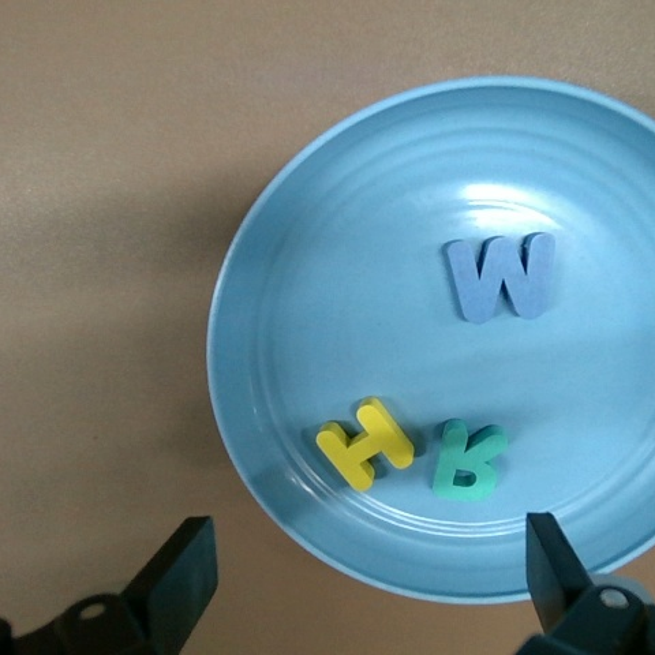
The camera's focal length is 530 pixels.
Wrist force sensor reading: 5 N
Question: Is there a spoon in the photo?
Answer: No, there is no spoon in the photo.

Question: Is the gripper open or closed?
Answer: The gripper is open.

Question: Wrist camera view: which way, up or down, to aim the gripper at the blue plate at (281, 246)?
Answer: up

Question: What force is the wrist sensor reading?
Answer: The wrist force sensor reads 5 N.

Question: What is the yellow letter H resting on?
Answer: The yellow letter H is on a blue plate.

